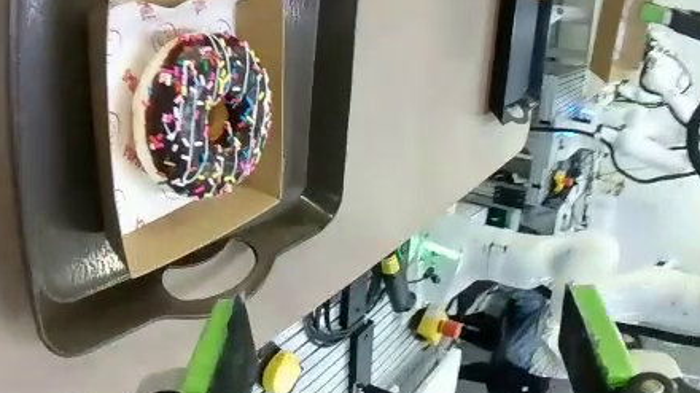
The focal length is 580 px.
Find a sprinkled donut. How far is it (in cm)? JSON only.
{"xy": [202, 99], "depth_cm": 28.8}
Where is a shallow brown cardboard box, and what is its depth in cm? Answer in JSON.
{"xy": [199, 223], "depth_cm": 33.4}
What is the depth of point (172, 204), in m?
0.33
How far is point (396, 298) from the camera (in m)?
1.01
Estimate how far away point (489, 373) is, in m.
3.06
